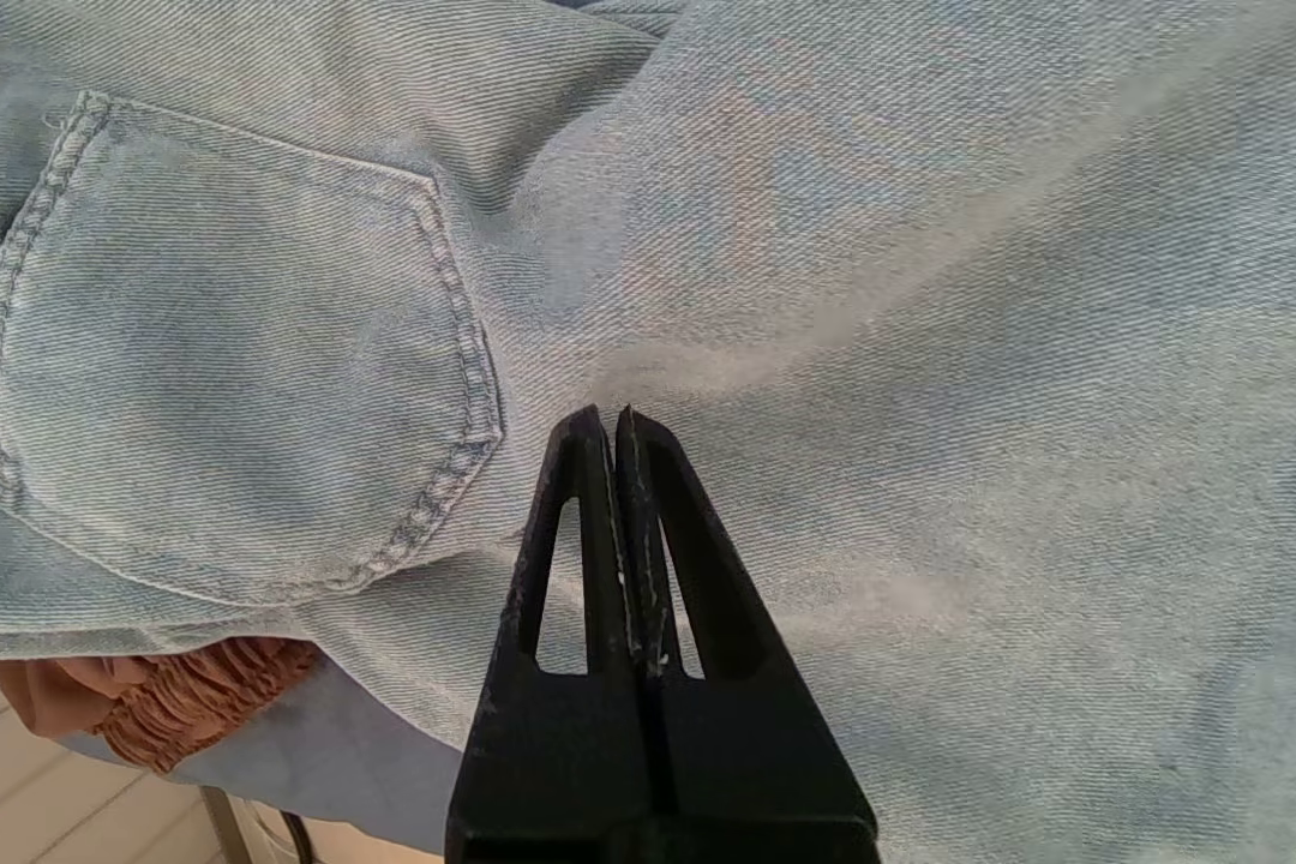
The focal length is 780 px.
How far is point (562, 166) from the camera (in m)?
0.163
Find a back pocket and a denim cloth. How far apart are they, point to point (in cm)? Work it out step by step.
Back pocket: pixel (233, 388), depth ~ 19.3 cm
Denim cloth: pixel (275, 241), depth ~ 19.6 cm
Gap in the image plane ~ 3.8 cm
Depth gap = 19.6 - 19.3 = 0.3 cm
Total distance = sqrt(gap in the image plane**2 + depth gap**2) = sqrt(3.8**2 + 0.3**2) = 3.8 cm
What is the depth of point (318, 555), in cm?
18.4
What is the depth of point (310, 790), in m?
0.376
